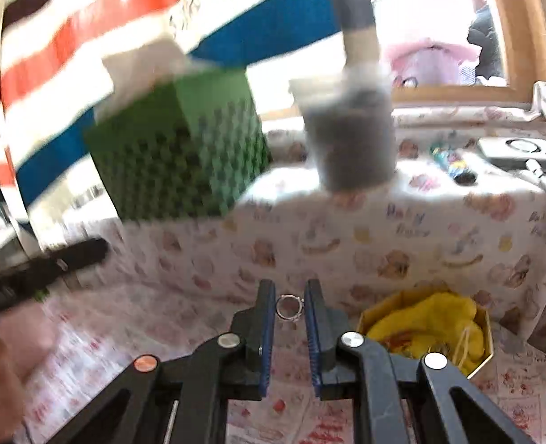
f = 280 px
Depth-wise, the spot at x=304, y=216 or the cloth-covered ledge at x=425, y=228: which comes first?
cloth-covered ledge at x=425, y=228

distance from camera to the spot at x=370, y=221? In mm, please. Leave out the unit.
213

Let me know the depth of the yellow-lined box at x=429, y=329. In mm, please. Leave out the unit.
211

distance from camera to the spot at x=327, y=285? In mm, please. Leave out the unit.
273

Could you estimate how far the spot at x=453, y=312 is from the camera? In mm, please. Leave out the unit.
196

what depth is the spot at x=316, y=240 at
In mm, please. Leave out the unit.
249

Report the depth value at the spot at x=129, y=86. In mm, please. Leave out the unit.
225

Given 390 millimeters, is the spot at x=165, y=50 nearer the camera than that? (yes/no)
Yes.

